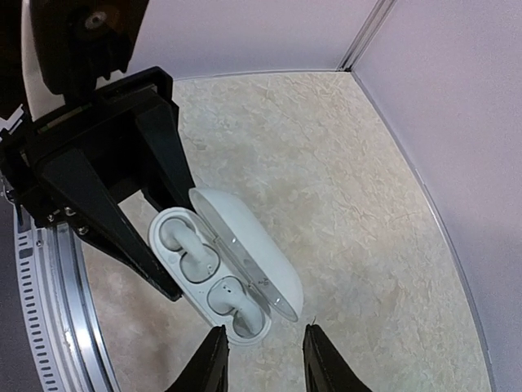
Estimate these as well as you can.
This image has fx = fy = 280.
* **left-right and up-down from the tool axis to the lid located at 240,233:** 9 millimetres to the left; 34 millimetres up.
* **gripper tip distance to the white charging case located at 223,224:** 45 millimetres.
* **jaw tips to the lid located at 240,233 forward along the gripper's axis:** 20 millimetres.
